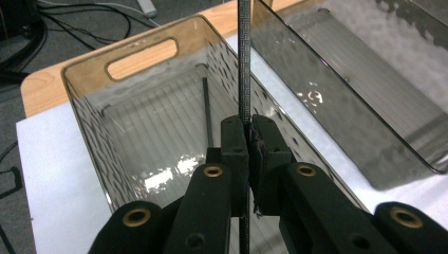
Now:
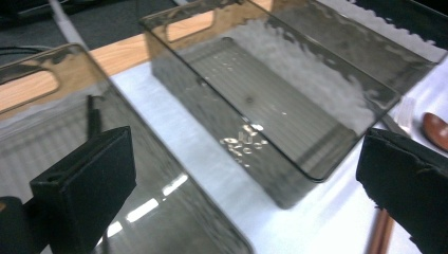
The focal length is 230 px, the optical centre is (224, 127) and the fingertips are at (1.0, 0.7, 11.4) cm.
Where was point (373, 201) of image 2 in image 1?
out of view
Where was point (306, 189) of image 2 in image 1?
[419, 178]
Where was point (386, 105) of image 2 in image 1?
out of view
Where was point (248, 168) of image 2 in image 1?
[345, 147]
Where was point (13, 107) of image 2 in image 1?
[143, 70]
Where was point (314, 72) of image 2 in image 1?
[426, 55]
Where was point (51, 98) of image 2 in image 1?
[168, 63]
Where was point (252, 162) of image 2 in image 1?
[353, 142]
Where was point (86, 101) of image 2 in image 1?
[192, 67]
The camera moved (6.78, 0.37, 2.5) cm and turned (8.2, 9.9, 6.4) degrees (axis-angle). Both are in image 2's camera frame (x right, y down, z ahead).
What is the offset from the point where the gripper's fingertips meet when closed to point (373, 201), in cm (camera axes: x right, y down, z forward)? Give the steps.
Same point in image 1: out of view, so can't triangulate
Estimated depth ≈ 24.5 cm
Right of the camera = (x - centre x) × depth / focal length = (373 - 224) × 24.5 / 230 = 15.9 cm
Down from the camera = (y - centre y) × depth / focal length = (201 - 127) × 24.5 / 230 = 7.9 cm
Offset = (right, down, depth) - fingertips = (15.9, 7.9, 24.5) - (1.0, 0.7, 11.4) = (14.9, 7.2, 13.1) cm
Between the fingers? no
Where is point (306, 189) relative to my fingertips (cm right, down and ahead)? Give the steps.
Same point in image 1: (419, 178)
Lens distortion: small
With the camera's turn undone = (419, 178) rotated by (-8.2, -9.9, -6.4) degrees = (369, 187)
Shift in x = 369 - 306 = 63 px
Pixels from centre = 369 - 224 = 145 px
Depth = (focal length × move right - pixels from centre × move ahead) / shift = (230 × 6.78 - 145 × 2.5) / 63 = (1559.4 - 362.5) / 63 = 1196.9 / 63 = 19.0 cm
Right of the camera = (x - centre x) × depth / focal length = (306 - 224) × 19.0 / 230 = 6.8 cm
Down from the camera = (y - centre y) × depth / focal length = (189 - 127) × 19.0 / 230 = 5.1 cm
Offset = (right, down, depth) - fingertips = (6.8, 5.1, 19.0) - (1.0, 0.7, 11.4) = (5.8, 4.4, 7.6) cm
Between the fingers? no
